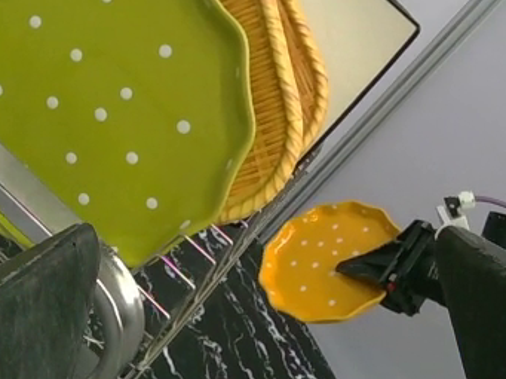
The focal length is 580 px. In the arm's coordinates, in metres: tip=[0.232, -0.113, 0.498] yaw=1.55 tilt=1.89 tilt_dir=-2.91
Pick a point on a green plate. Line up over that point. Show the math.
Green plate: at (94, 79)
Spot straight below the gripper: below the image
Offset right in the image ≈ -0.070 m
Offset up in the image ≈ 0.197 m
Image right, in the arm's axes = (cos(yaw), sin(yaw)) = (cos(1.55), sin(1.55)) = (0.021, 1.000)
Image up, in the arm's axes = (-sin(yaw), cos(yaw)) = (-1.000, 0.021)
Move = offset right × image right + offset up × image up = -0.070 × (0.021, 1.000) + 0.197 × (-1.000, 0.021) = (-0.198, -0.066) m
Goal = tip + move = (0.232, -0.113) + (-0.198, -0.066) = (0.034, -0.179) m
Length of the move = √((-0.198)² + (-0.066)²) = 0.209 m
Already lined up (within 0.02 m)? 0.209 ≥ 0.02, so no
